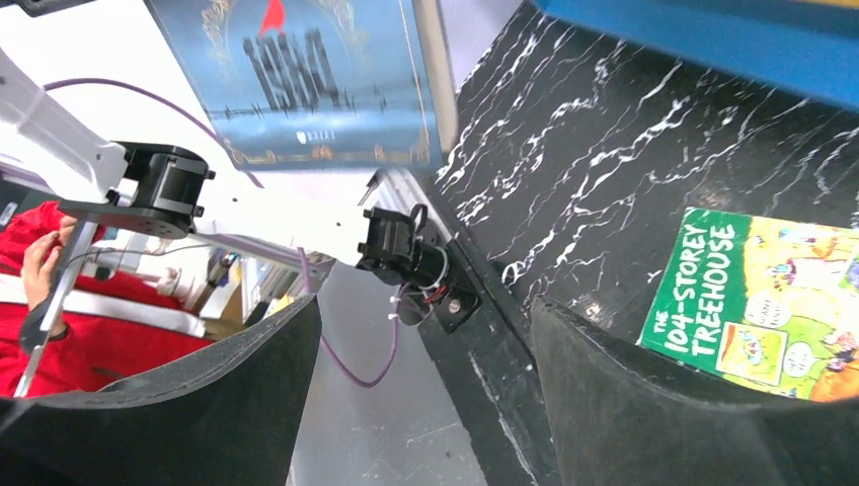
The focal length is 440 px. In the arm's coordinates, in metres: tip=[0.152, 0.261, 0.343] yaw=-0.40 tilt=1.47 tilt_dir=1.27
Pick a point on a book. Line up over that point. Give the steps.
Book: pixel (317, 75)
Spot straight below the gripper: (717, 418)
Offset right in the image: about -0.035 m
Offset up in the image: about 0.124 m
Image right, in the arm's axes = (cos(yaw), sin(yaw)) = (cos(-0.40), sin(-0.40)) = (0.921, -0.389)
Image up, in the arm's axes = (-sin(yaw), cos(yaw)) = (0.389, 0.921)
Move = offset right * image right + offset up * image up = -0.035 * (0.921, -0.389) + 0.124 * (0.389, 0.921) = (0.016, 0.128) m
New position = tip + move = (0.152, 0.261) + (0.016, 0.128) = (0.168, 0.389) m
Distance to move = sqrt(0.016^2 + 0.128^2) = 0.129 m
Lined up to begin with (within 0.02 m)? 0.129 >= 0.02, so no
